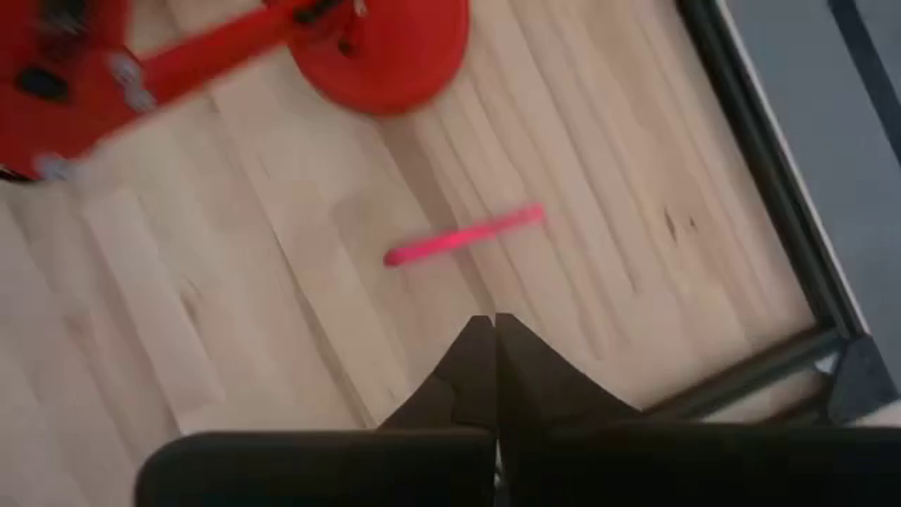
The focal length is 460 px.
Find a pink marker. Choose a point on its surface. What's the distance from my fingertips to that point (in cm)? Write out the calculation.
Where the fingertips would meet: at (490, 334), depth ≈ 10.9 cm
Pink marker: at (455, 240), depth ≈ 37.9 cm
Forward = object depth - fingertip depth = 37.9 - 10.9 = 27.0 cm
Right of the fingertips ≈ -0.3 cm
Down from the fingertips ≈ -3.2 cm
Total distance = √(forward² + right² + down²) = √(27.0² + (-0.3)² + (-3.2)²) = 27.2 cm
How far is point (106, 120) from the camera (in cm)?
15.5
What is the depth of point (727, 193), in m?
0.389
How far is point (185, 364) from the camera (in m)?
0.370
